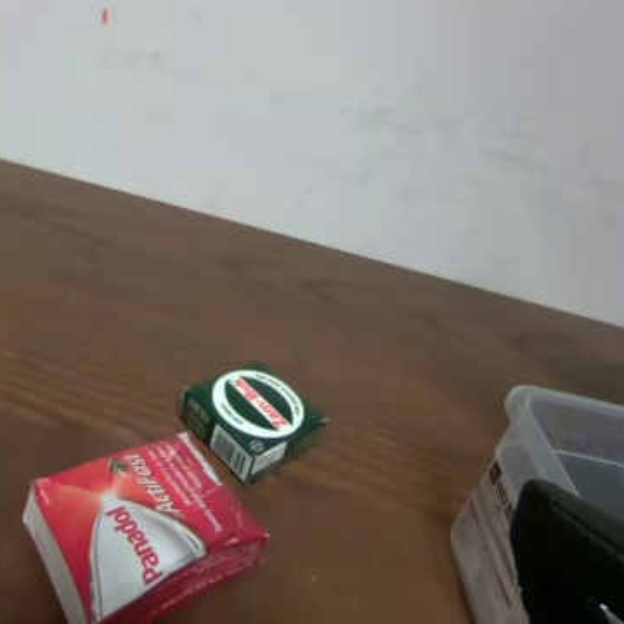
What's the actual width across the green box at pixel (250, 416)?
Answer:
It measures about 64 mm.
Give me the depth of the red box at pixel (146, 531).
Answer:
Approximately 232 mm.
